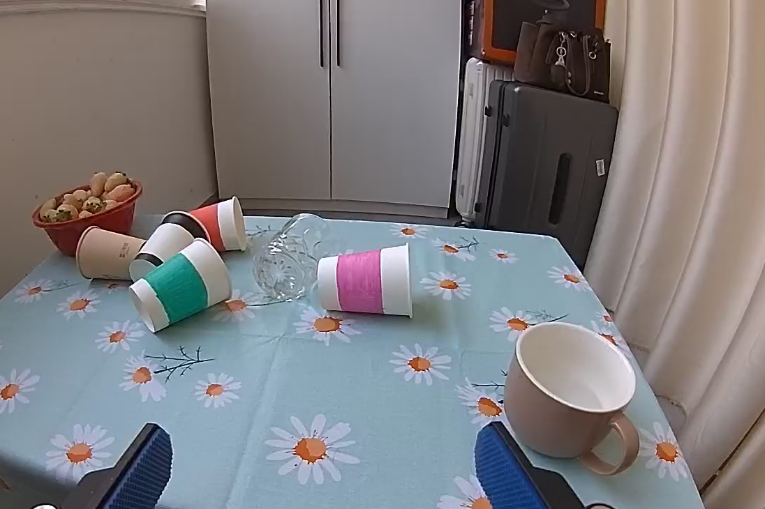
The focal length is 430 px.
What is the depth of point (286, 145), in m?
1.689
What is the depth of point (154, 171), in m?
1.352
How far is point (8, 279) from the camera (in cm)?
76.5
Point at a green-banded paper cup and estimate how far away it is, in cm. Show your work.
Location: (191, 279)
Endpoints: (166, 260), (195, 313)
Size in pixels = sqrt((195 - 166)^2 + (313 - 260)^2) = 60 px
Physical size ≈ 6.1 cm
Depth = focal length * physical size / size in pixels = 430 * 6.1 / 60 = 43.7 cm
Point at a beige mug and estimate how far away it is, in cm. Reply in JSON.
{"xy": [571, 383], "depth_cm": 31.0}
